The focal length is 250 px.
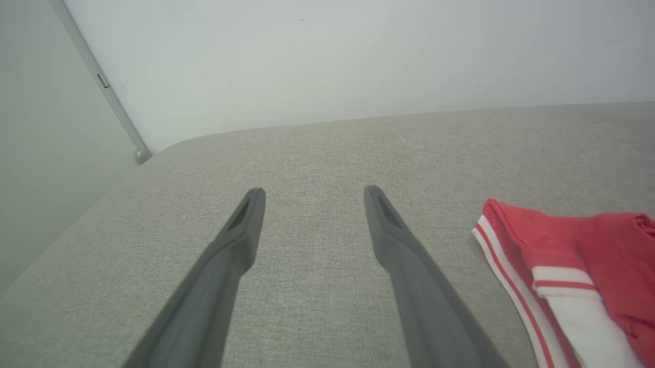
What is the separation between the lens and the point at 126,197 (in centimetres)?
34.3

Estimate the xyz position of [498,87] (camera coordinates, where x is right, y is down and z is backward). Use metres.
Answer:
(0.391, -0.202, -0.565)

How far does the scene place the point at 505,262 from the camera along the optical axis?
17.8cm

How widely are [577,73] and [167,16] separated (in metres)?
0.94

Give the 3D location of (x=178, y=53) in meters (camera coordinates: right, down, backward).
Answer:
(-0.371, -0.301, -0.605)

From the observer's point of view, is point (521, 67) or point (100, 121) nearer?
point (521, 67)

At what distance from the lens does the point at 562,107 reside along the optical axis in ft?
1.29

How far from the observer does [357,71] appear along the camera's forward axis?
1.901 feet

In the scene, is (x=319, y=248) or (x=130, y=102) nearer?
(x=319, y=248)

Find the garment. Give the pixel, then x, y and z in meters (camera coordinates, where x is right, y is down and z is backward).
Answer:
(589, 246), at (0.163, 0.045, -0.148)

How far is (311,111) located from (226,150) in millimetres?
296

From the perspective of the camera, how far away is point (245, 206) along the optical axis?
0.313 feet

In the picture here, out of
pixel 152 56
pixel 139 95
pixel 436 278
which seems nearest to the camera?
pixel 436 278

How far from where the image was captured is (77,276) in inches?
9.24

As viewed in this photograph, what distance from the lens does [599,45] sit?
1.616 ft

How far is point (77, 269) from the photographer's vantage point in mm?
242

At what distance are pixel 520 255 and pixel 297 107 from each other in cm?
57.6

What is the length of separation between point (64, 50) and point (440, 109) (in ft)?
3.02
